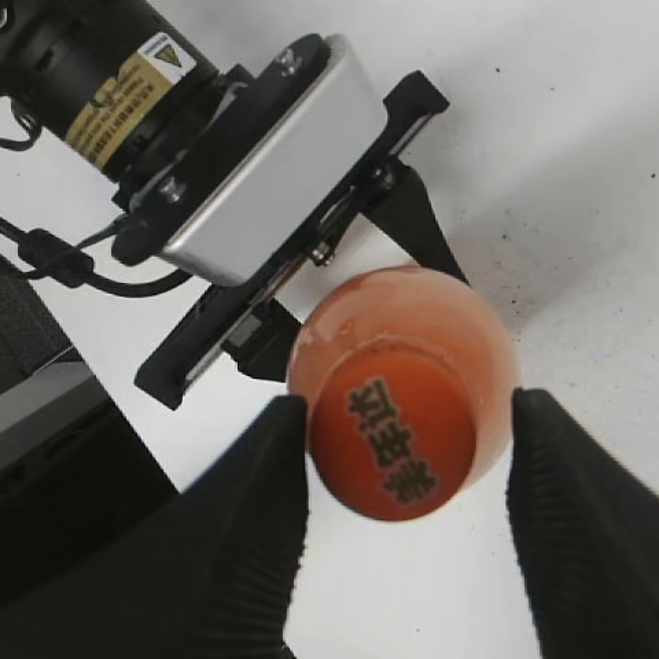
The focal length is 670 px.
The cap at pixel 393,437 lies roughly 0.8 centimetres from the fingertips.
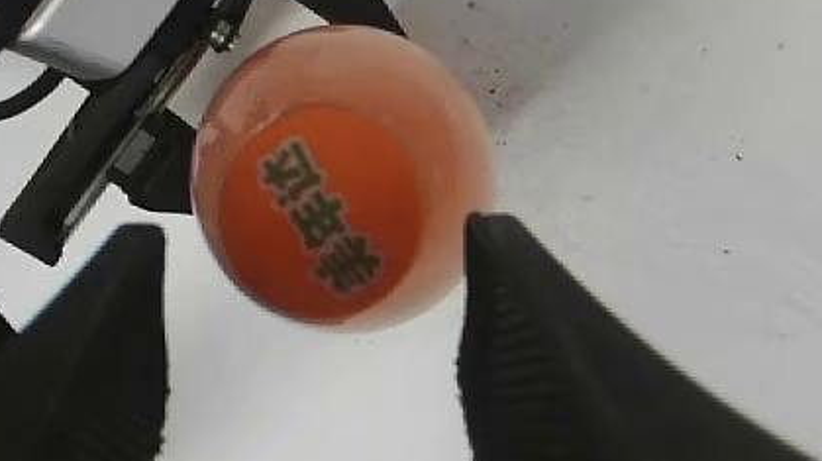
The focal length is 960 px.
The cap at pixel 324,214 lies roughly 1.4 centimetres from the fingertips.
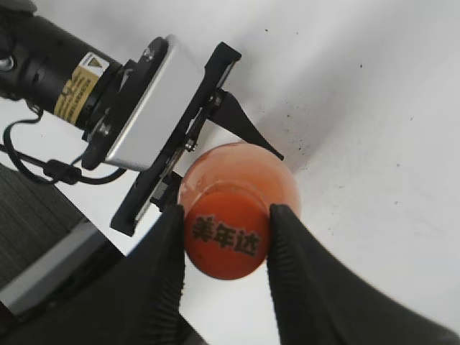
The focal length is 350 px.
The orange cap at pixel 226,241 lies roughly 0.7 centimetres from the fingertips.
